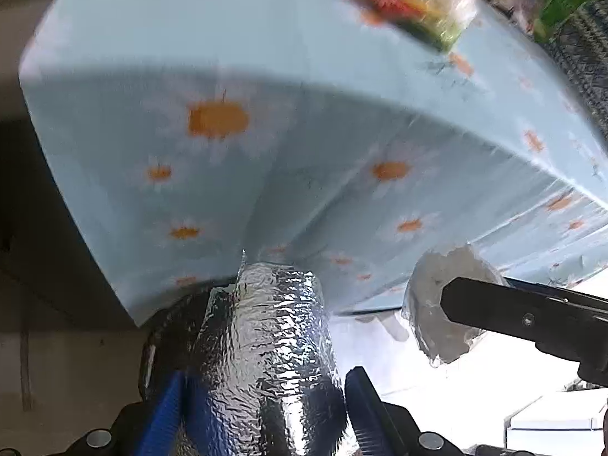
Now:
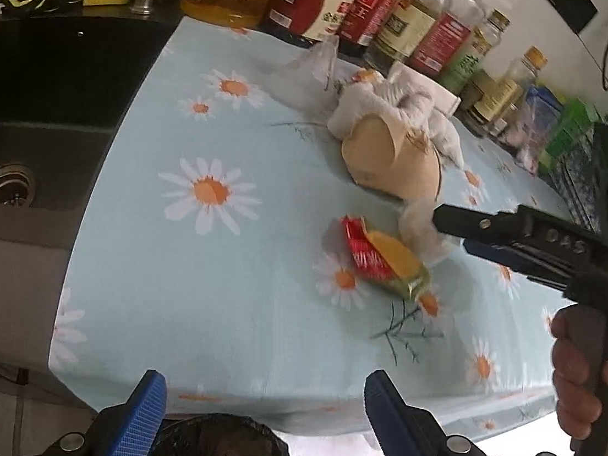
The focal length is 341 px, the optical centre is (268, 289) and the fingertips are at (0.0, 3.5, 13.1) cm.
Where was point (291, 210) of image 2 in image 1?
out of view
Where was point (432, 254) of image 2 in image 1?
[454, 12]
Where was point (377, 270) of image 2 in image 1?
[403, 7]
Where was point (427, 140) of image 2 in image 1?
out of view
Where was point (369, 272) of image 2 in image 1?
[394, 11]
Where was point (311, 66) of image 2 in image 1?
out of view
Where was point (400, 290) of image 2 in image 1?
[431, 33]
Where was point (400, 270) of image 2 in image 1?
[427, 9]
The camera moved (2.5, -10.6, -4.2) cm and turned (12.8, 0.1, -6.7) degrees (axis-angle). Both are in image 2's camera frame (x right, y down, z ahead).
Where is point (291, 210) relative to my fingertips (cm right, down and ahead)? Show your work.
Match in image 1: out of view, so can't triangulate
Depth by eye ≈ 22.6 cm
Right of the camera ≈ 1.6 cm
Down from the camera ≈ -5.4 cm
Offset = (right, down, depth) − fingertips = (1.6, -5.4, 22.6) − (0.0, 3.5, 13.1) = (1.6, -8.9, 9.5) cm
Would closing now pinch that exact spot? no
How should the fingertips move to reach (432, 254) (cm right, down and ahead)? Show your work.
Match in image 1: (454, 12)
Lens distortion: too large to triangulate
Depth by eye ≈ 22.0 cm
Right of the camera ≈ 11.6 cm
Down from the camera ≈ -2.5 cm
Offset = (right, down, depth) − fingertips = (11.6, -2.5, 22.0) − (0.0, 3.5, 13.1) = (11.6, -6.0, 8.9) cm
Would closing now pinch that exact spot? no
